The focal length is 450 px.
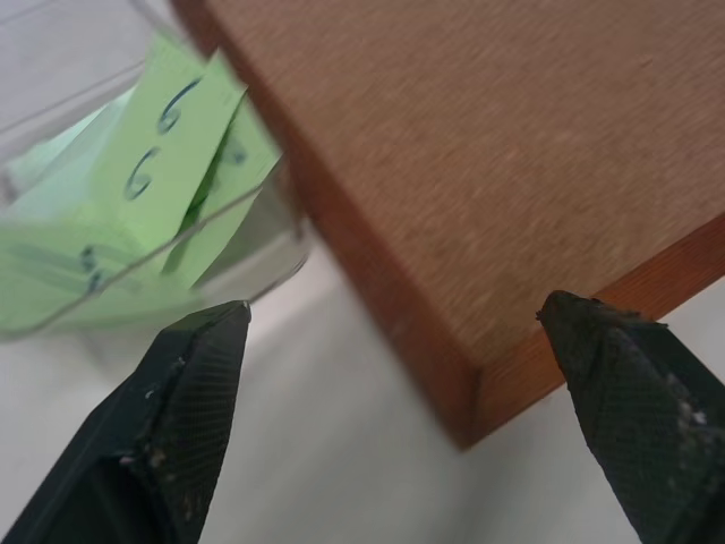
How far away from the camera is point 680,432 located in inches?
2.39

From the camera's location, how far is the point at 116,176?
20.5cm

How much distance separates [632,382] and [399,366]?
0.357 ft

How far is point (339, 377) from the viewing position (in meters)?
0.174

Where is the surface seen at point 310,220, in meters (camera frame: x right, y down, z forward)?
(-0.023, -0.025, 0.205)

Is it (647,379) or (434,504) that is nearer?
(647,379)

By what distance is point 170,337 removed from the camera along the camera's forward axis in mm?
75

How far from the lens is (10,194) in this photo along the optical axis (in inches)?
8.45

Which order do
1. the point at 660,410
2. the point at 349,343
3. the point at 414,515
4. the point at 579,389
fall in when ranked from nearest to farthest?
the point at 660,410 < the point at 579,389 < the point at 414,515 < the point at 349,343

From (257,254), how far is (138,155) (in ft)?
0.234

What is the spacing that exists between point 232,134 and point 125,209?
6.0 cm

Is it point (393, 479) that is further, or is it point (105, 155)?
point (105, 155)

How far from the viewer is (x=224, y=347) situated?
86mm

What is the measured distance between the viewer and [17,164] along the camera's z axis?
223mm

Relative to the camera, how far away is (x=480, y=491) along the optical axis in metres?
0.148

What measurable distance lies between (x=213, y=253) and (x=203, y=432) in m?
0.131

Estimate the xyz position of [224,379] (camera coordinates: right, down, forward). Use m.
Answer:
(-0.026, 0.020, 0.085)

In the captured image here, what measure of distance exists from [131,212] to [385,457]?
145 millimetres

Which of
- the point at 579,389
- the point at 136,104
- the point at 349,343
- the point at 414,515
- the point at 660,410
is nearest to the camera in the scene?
the point at 660,410

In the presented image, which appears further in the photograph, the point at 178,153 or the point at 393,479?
the point at 178,153

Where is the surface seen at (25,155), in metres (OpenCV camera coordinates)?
(-0.174, -0.061, 0.227)

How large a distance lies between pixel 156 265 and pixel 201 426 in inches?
4.96

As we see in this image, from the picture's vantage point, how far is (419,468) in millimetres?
154
